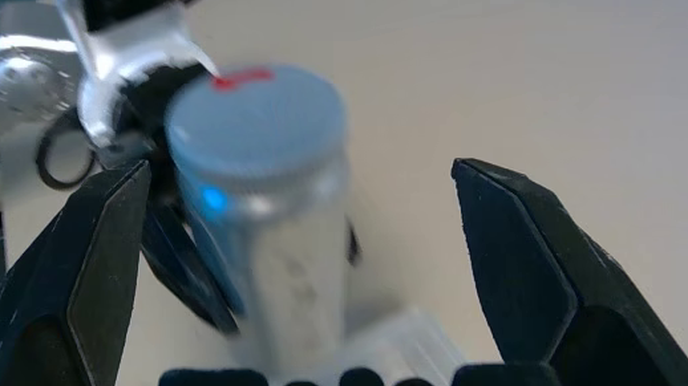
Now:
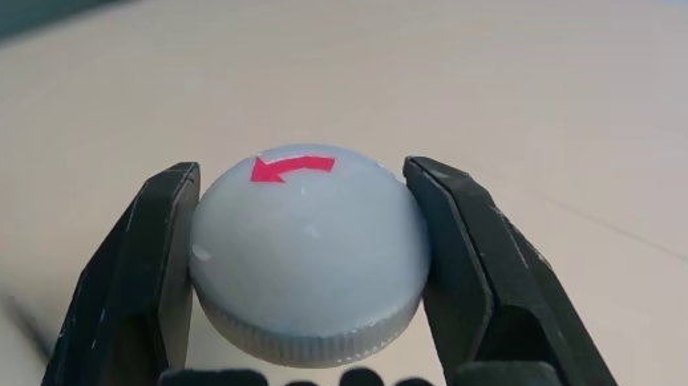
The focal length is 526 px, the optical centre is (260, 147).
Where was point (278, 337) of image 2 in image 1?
moved
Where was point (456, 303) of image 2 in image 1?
on the gripper
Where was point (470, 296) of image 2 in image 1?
on the gripper
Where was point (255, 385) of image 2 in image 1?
on the gripper
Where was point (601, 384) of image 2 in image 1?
on the gripper
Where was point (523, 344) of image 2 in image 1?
on the gripper
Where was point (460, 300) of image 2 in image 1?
on the gripper
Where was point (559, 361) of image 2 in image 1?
on the gripper
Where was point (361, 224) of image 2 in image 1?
out of view
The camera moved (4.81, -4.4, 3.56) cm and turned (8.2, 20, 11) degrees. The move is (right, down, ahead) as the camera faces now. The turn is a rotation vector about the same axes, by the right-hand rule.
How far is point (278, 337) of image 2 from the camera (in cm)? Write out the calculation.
Match in image 1: it moved, so can't triangulate
Depth by eye ≈ 9.7 cm
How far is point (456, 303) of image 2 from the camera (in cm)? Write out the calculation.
Match in image 1: it moves with the camera, so can't triangulate
Depth by eye ≈ 9.3 cm
